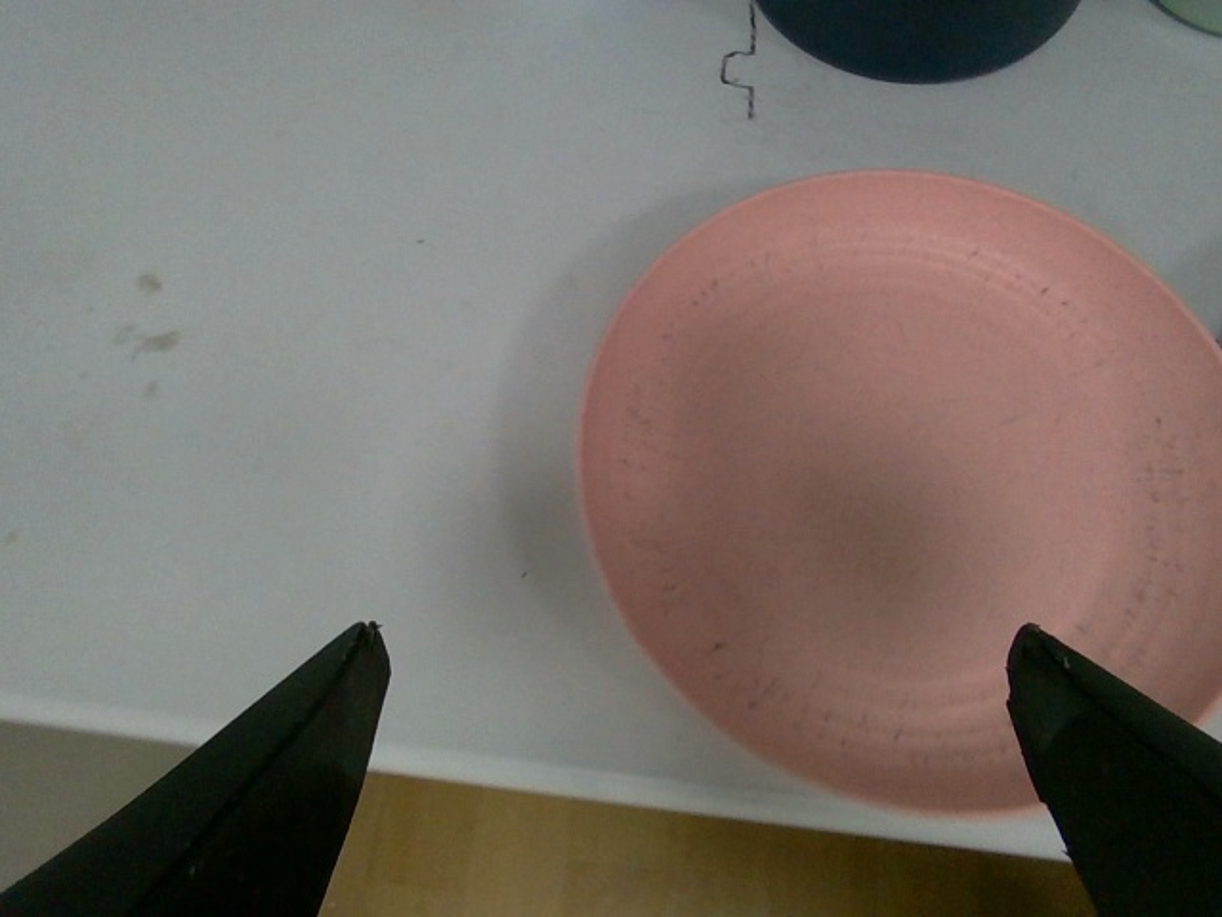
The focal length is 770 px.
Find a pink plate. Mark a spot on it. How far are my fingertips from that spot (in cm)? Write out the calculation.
Where the fingertips would meet: pixel (677, 630), depth ≈ 10.2 cm
Pink plate: pixel (909, 488), depth ≈ 27.0 cm
Forward = object depth − fingertip depth = 27.0 − 10.2 = 16.8 cm
Right of the fingertips ≈ 9.7 cm
Down from the fingertips ≈ -1.5 cm
Total distance = √(forward² + right² + down²) = √(16.8² + 9.7² + (-1.5)²) = 19.5 cm
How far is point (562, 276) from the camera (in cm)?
31.4
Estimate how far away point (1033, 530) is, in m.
0.264
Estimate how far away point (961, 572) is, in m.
0.260
